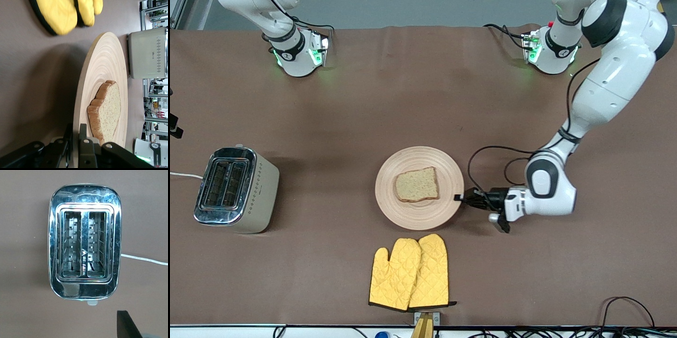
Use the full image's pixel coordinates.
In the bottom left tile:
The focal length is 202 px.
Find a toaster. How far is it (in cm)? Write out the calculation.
Position in the image: (84, 248)
Opposite edges: (84, 184), (84, 300)
Size in pixels = 300 − 184 = 116 px
Actual size ≈ 24.5 cm
Depth = focal length × actual size / size in pixels = 202 × 24.5 / 116 = 42.7 cm
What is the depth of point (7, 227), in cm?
59.8
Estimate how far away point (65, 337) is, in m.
0.635
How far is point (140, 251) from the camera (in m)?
0.603
